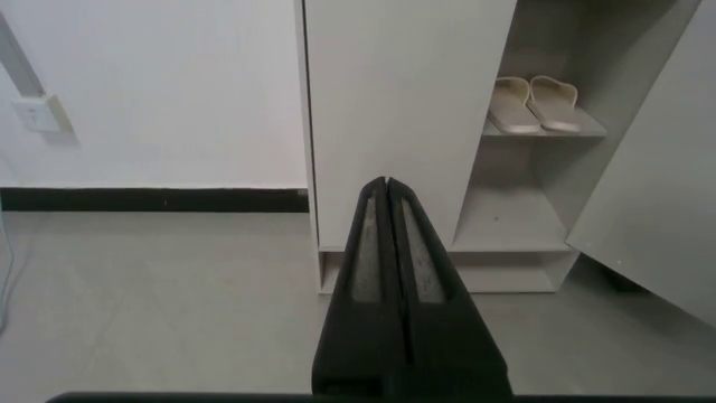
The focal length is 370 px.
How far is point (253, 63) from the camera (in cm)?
75.6
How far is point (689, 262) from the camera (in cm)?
59.3
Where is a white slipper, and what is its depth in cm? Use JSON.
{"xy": [553, 94], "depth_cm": 69.8}
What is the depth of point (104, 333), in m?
0.740
